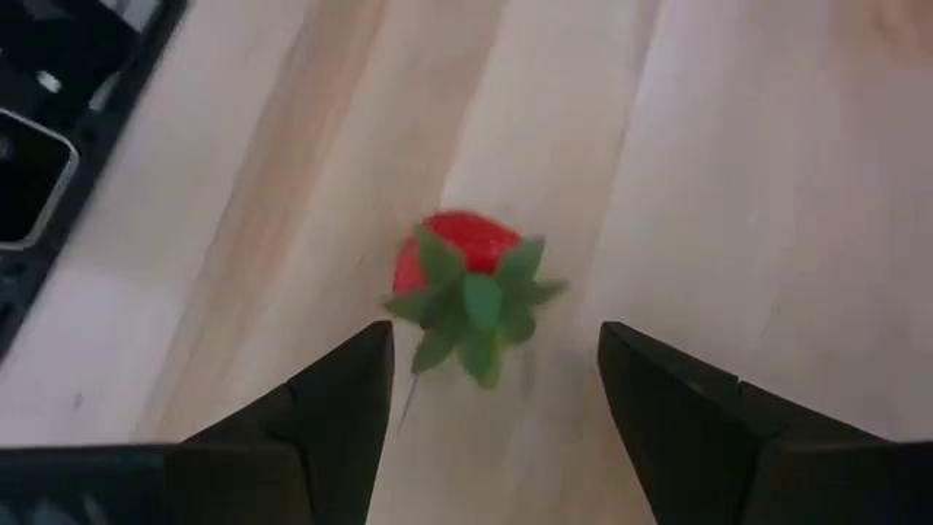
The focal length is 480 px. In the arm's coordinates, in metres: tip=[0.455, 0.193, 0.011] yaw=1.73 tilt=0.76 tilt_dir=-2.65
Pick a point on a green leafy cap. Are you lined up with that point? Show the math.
Green leafy cap: at (465, 285)
Where the gripper would land, going straight down: (520, 348)
Gap right in the image ≈ -0.012 m
Gap up in the image ≈ 0.015 m
Image right, in the arm's axes = (cos(yaw), sin(yaw)) = (cos(1.73), sin(1.73)) = (-0.159, 0.987)
Image up, in the arm's axes = (-sin(yaw), cos(yaw)) = (-0.987, -0.159)
Move = gap right × image right + gap up × image up = -0.012 × (-0.159, 0.987) + 0.015 × (-0.987, -0.159) = (-0.013, -0.014) m
Target = tip + move = (0.455, 0.193) + (-0.013, -0.014) = (0.442, 0.179) m
Length of the move = √((-0.013)² + (-0.014)²) = 0.019 m
Lined up (within 0.02 m)? 0.019 < 0.02, so yes
